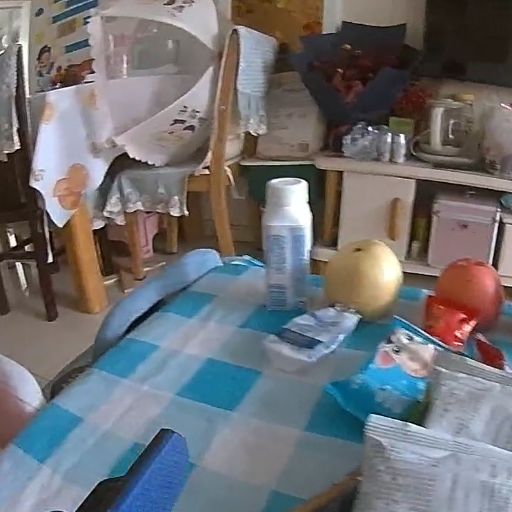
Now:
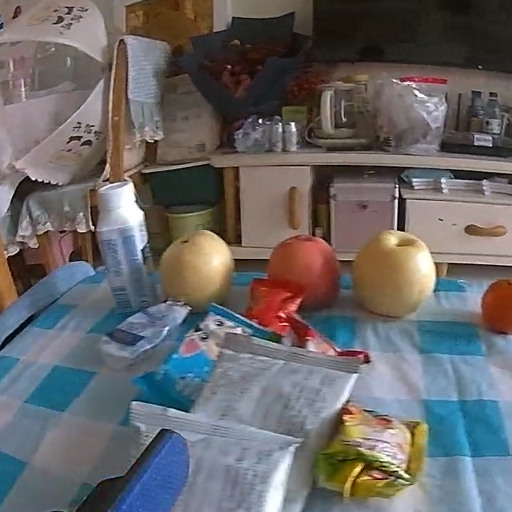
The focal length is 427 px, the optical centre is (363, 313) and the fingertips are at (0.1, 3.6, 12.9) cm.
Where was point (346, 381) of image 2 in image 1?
out of view
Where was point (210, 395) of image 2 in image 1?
[443, 411]
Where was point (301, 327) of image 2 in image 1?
[490, 350]
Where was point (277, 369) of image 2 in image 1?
[498, 391]
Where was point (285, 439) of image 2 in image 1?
out of view
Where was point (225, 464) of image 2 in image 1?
[481, 480]
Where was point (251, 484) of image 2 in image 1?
[506, 498]
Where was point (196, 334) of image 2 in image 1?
[388, 346]
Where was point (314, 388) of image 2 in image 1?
out of view
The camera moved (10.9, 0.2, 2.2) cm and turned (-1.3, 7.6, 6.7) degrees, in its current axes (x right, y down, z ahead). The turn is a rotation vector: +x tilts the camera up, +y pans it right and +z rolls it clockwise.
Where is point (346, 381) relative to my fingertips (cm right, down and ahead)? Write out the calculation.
In image 1: out of view, so can't triangulate
Depth ≈ 24.8 cm
Right of the camera = (x − centre x) × depth ÷ focal length = (346 − 363) × 24.8 ÷ 427 = -1.0 cm
Down from the camera = (y − centre y) × depth ÷ focal length = (381 − 313) × 24.8 ÷ 427 = 3.9 cm
From the fingertips = (right, down, depth) − fingertips = (-1.0, 3.9, 24.8) − (0.1, 3.6, 12.9) = (-1.1, 0.3, 11.9) cm
Is that point where the fingertips would close? no
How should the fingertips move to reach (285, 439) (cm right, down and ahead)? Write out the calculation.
In image 1: out of view, so can't triangulate
Depth ≈ 21.1 cm
Right of the camera ≈ -4.0 cm
Down from the camera ≈ 6.5 cm
From the fingertips = (right, down, depth) − fingertips = (-4.0, 6.5, 21.1) − (0.1, 3.6, 12.9) = (-4.1, 2.9, 8.2) cm
Is that point where the fingertips would close? no
